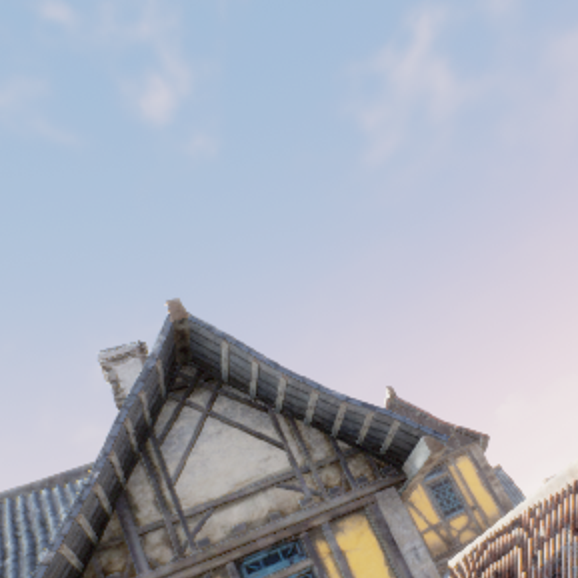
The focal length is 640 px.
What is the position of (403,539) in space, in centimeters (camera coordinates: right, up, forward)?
(153, -339, 803)

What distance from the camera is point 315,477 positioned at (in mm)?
8387

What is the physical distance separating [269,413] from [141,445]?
1.74 m

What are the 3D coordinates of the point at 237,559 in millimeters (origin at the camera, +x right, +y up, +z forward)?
(-641, -3413, 7671)

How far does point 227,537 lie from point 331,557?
1356 mm

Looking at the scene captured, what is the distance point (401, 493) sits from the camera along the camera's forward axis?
8813 millimetres

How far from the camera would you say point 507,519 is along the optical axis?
1189cm

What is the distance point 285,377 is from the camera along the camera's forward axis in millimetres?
8258

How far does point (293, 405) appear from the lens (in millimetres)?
8738

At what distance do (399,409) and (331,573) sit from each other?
15.1 m

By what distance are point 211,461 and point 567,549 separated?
223 inches

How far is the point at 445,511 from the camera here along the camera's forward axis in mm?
20094

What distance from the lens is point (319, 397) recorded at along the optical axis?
8278mm

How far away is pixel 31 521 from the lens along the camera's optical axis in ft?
33.1

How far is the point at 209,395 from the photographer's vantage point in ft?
29.8

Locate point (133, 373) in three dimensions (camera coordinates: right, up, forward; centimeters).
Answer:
(-295, -177, 1278)
